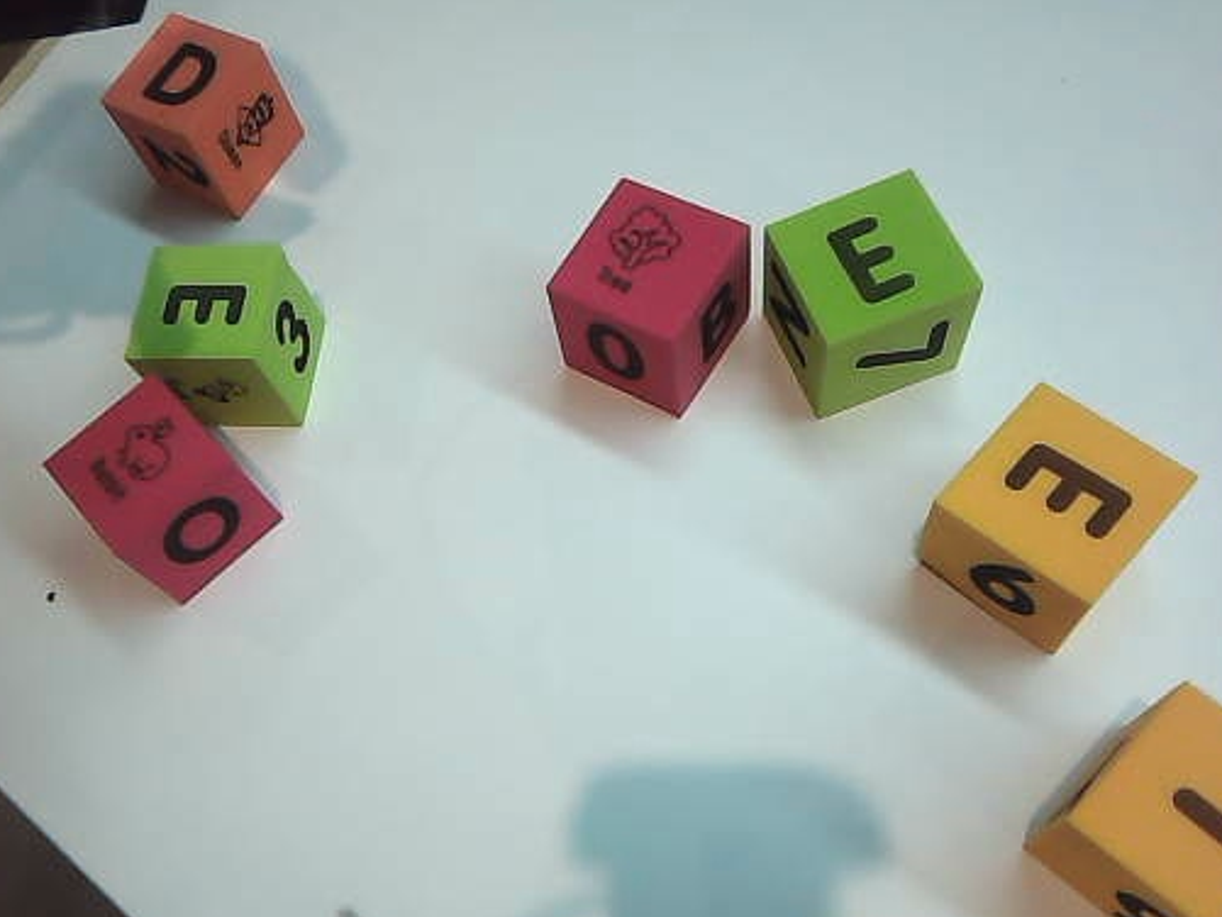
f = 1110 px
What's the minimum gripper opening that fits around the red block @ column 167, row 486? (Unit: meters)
0.069 meters

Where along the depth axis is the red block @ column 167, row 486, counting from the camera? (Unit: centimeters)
38.0 centimeters

